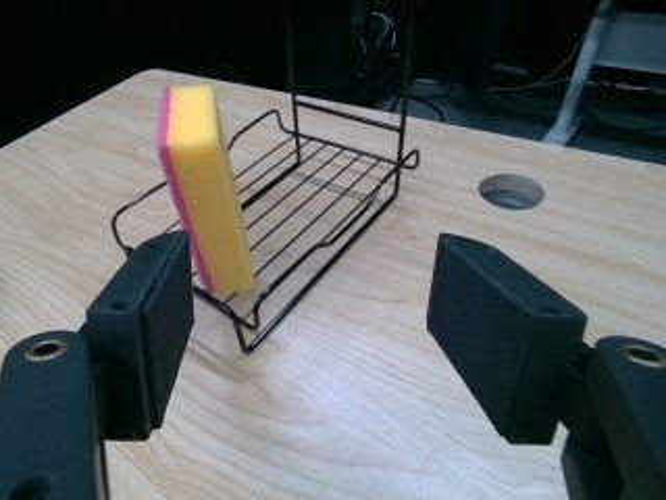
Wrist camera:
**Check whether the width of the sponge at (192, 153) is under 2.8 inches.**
yes

